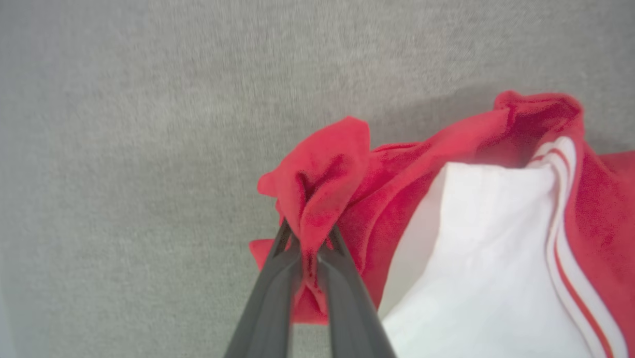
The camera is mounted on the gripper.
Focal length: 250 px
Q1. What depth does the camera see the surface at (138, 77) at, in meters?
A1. 0.166

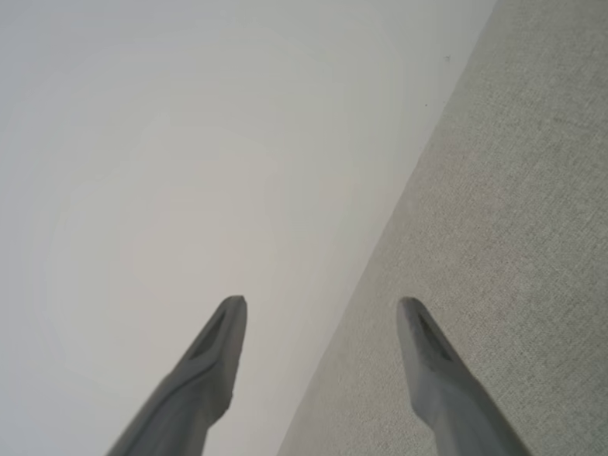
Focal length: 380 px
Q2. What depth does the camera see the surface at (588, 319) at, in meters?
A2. 0.148

